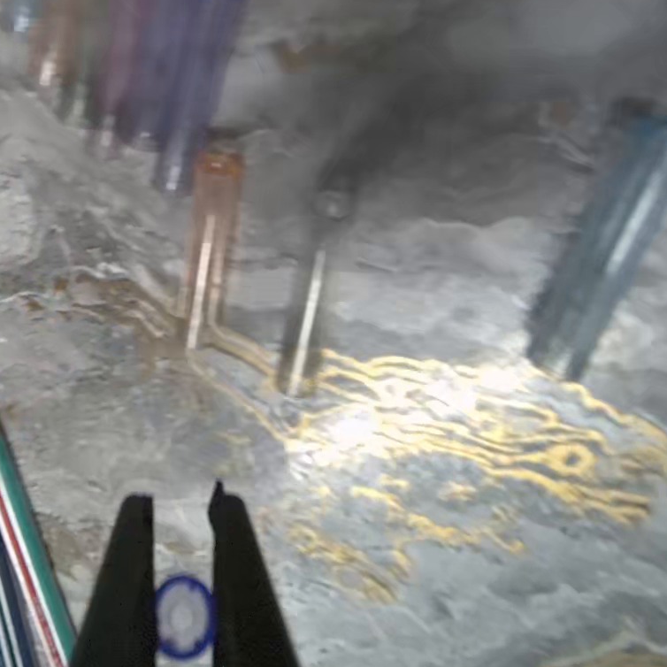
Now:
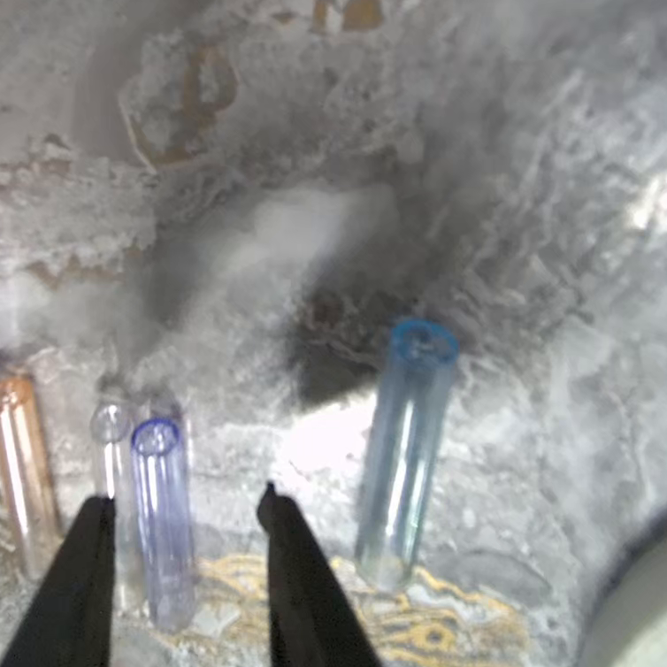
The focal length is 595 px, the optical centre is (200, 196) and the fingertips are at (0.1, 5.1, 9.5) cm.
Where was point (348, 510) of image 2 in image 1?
[521, 317]
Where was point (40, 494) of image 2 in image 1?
[216, 274]
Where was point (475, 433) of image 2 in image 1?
out of view
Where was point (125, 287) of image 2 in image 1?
[362, 72]
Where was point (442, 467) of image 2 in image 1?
[635, 278]
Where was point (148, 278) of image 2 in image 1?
[389, 64]
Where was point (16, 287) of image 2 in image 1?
[251, 64]
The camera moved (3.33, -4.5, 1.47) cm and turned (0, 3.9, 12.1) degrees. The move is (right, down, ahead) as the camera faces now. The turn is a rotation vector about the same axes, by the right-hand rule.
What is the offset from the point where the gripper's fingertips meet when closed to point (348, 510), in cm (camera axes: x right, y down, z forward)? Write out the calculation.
In image 1: (521, 317)
Lens distortion: small
With the camera's turn undone = (521, 317) rotated by (0, -3.9, -12.1) degrees = (488, 249)
Parallax in y = 249 - 510 = -261 px
Pixels from centre = 249 - 196 = 53 px
Depth = (focal length * move down - pixels from centre * move ahead) / parallax = (595 * (-4.5) - 53 * 1.47) / (-261) = (-2677.5 - 77.91) / (-261) = -2755.41 / (-261) = 10.6 cm
Right of the camera ≈ 2.6 cm
Down from the camera ≈ 5.2 cm
Offset = (right, down, depth) - fingertips = (2.6, 5.2, 10.6) - (0.1, 5.1, 9.5) = (2.5, 0.1, 1.1) cm
Is that point where the fingertips would close? maybe
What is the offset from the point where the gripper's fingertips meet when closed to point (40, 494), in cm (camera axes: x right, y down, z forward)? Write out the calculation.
In image 1: (216, 274)
Lens distortion: small
With the camera's turn undone = (216, 274) rotated by (0, -3.9, -12.1) degrees = (192, 273)
Parallax in y = 273 - 494 = -221 px
Pixels from centre = 273 - 196 = 77 px
Depth = (focal length * move down - pixels from centre * move ahead) / parallax = (595 * (-4.5) - 77 * 1.47) / (-221) = (-2677.5 - 113.19) / (-221) = -2790.69 / (-221) = 12.6 cm
Right of the camera ≈ -3.4 cm
Down from the camera ≈ 5.9 cm
Offset = (right, down, depth) - fingertips = (-3.4, 5.9, 12.6) - (0.1, 5.1, 9.5) = (-3.5, 0.8, 3.1) cm
Is that point where the fingertips would close? no
